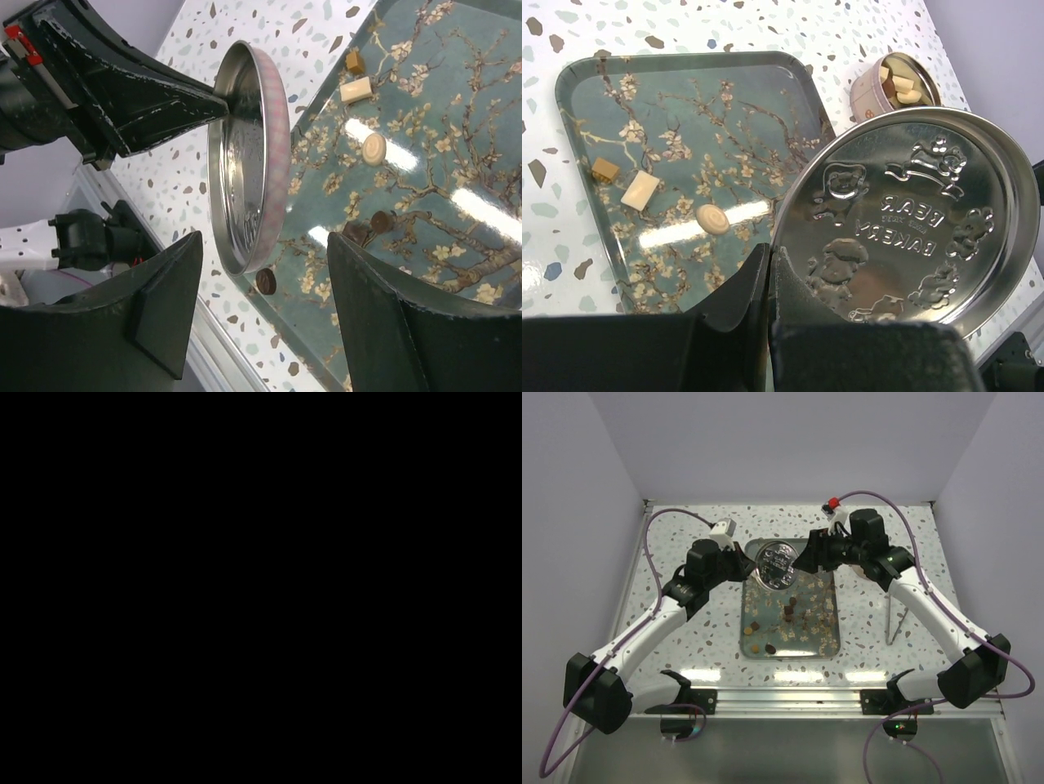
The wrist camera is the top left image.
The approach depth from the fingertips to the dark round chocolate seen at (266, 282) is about 0.108 metres.
